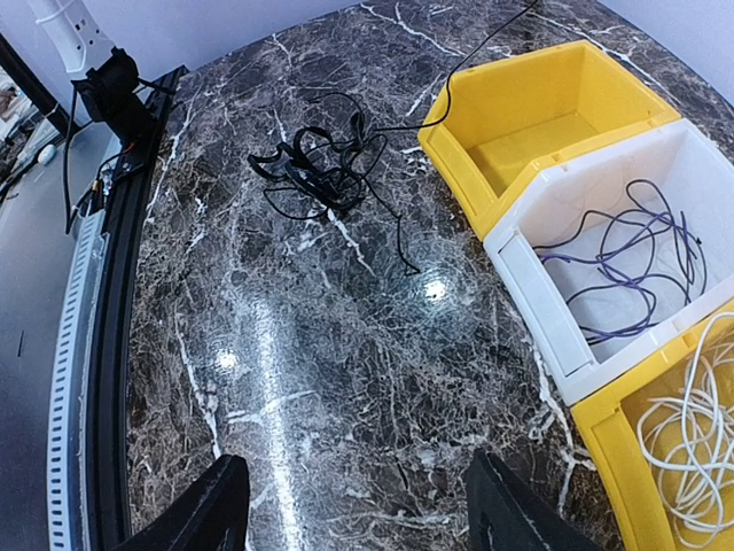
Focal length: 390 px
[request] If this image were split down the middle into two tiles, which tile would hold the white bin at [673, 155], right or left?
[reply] Right.
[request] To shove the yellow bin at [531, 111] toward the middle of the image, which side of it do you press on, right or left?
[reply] Right.
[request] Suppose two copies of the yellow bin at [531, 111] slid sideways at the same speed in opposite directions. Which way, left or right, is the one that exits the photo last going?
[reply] Left.
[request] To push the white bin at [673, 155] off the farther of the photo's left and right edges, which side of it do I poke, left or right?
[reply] Right.
